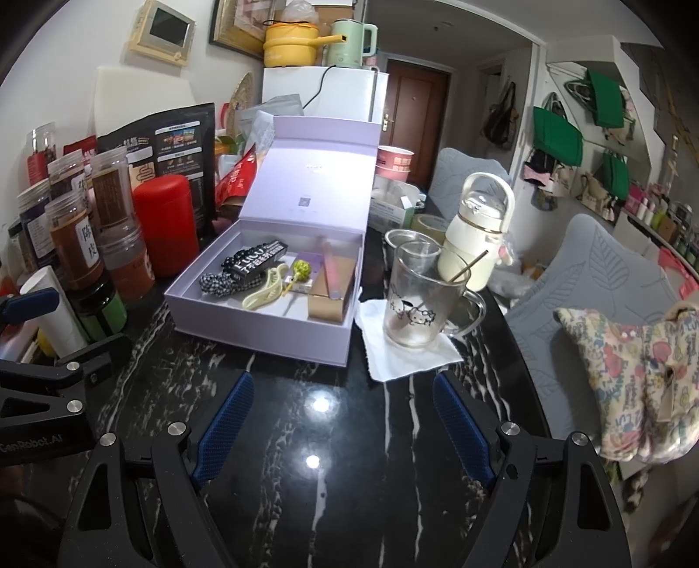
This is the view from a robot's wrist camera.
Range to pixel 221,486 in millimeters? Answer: Around 169 millimeters.
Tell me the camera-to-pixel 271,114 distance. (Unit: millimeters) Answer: Close to 560 millimeters.
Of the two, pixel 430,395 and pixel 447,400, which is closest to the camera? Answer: Pixel 447,400 is closer to the camera.
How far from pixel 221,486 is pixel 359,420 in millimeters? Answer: ~144 millimeters
